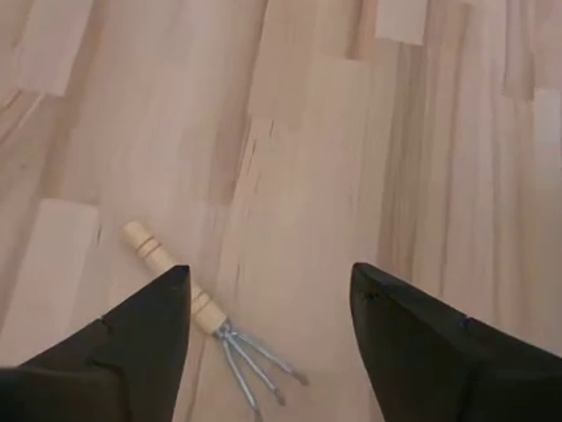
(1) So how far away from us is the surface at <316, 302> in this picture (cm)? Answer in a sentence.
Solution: The surface at <316, 302> lies at roughly 30.0 cm from the camera.
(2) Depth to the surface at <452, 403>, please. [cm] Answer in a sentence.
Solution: The distance between the camera and the surface at <452, 403> comes out to 7.0 cm.
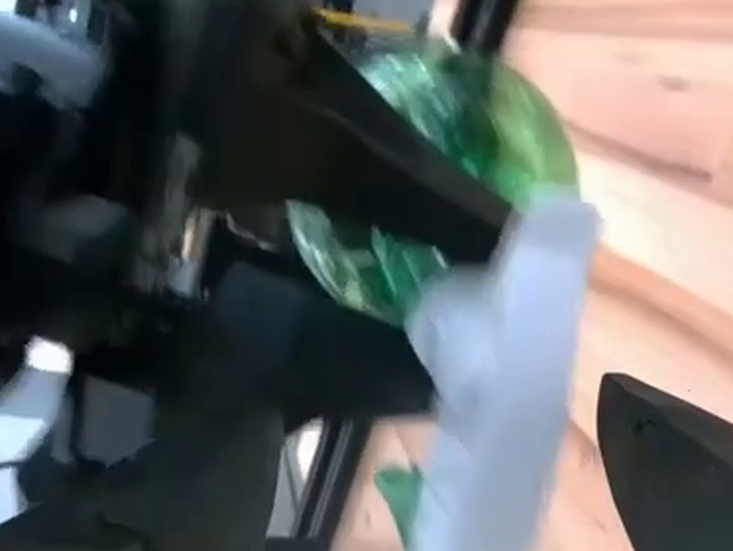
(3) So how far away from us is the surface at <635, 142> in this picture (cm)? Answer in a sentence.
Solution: The surface at <635, 142> lies at roughly 34.6 cm from the camera.
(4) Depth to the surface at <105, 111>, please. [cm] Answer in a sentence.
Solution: The distance between the camera and the surface at <105, 111> comes out to 10.5 cm.
